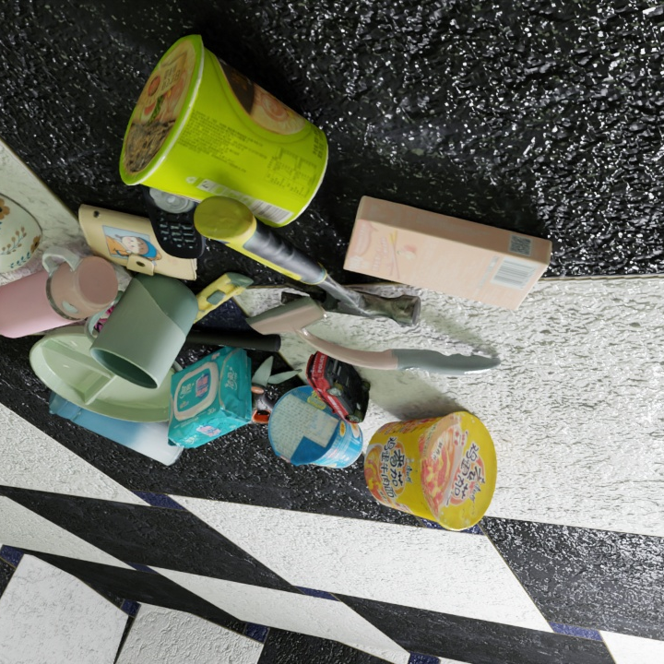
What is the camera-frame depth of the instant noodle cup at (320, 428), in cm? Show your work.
Opposite edges: (267, 432), (362, 432)
Real size across the view ~ 12.0 cm
Apparent size = 362 - 267 = 95 px
Focal length ~ 850 px
Depth = focal length * real size / apparent size = 850 * 12.0 / 95 = 107.4 cm
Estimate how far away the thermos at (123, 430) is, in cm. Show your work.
Opposite edges: (52, 393), (181, 451)
Real size across the view ~ 21.8 cm
Apparent size = sqrt((181 - 52)**2 + (451 - 393)**2) = 141 px
Depth = focal length * real size / apparent size = 850 * 21.8 / 141 = 131.4 cm
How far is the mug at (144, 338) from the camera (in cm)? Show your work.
Opposite edges: (175, 279), (119, 376)
Real size across the view ~ 12.1 cm
Apparent size = sqrt((175 - 119)**2 + (376 - 279)**2) = 112 px
Depth = focal length * real size / apparent size = 850 * 12.1 / 112 = 91.8 cm
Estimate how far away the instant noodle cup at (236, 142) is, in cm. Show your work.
Opposite edges: (131, 112), (327, 167)
Real size across the view ~ 14.6 cm
Apparent size = sqrt((327 - 131)**2 + (167 - 112)**2) = 204 px
Depth = focal length * real size / apparent size = 850 * 14.6 / 204 = 60.8 cm
